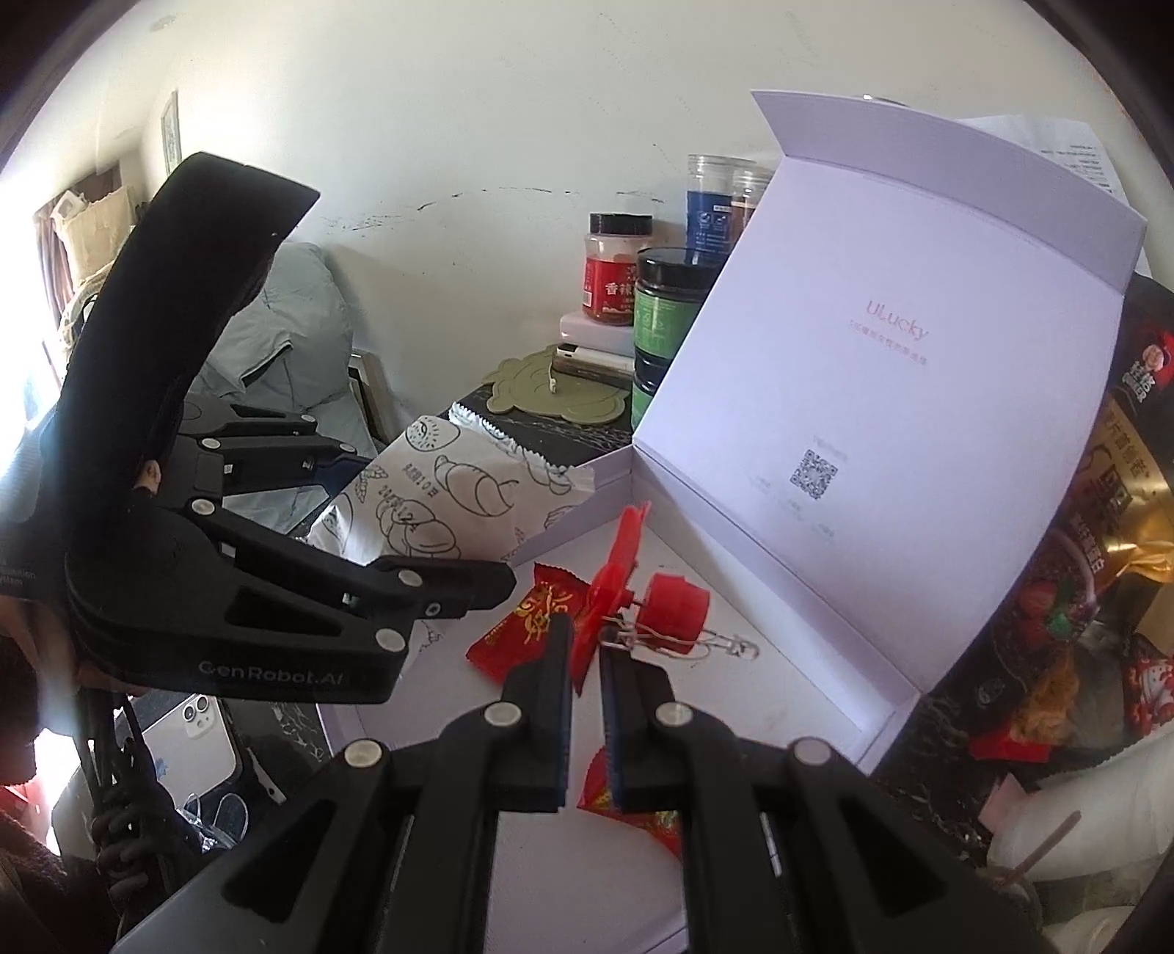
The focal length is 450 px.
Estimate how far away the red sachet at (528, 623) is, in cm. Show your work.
Real size ≈ 7.1 cm
Opposite edges: (488, 676), (568, 572)
Size in the image = √((568 - 488)² + (676 - 572)²) = 131 px
Depth = focal length × real size / size in the image = 450 × 7.1 / 131 = 24.4 cm
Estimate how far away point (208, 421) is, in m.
0.116
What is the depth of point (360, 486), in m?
0.150
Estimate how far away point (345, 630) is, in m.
0.086
